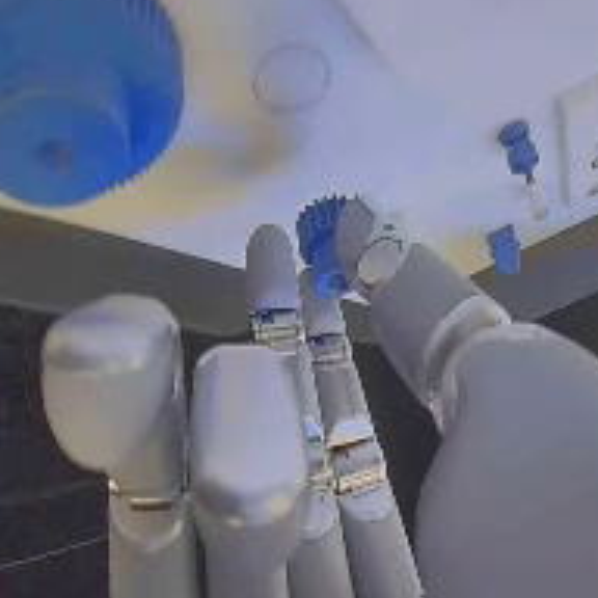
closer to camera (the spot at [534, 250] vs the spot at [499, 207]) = spot at [499, 207]
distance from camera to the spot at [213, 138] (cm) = 14.0
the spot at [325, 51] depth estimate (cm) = 11.7
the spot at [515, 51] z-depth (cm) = 11.8
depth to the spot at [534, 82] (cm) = 13.5
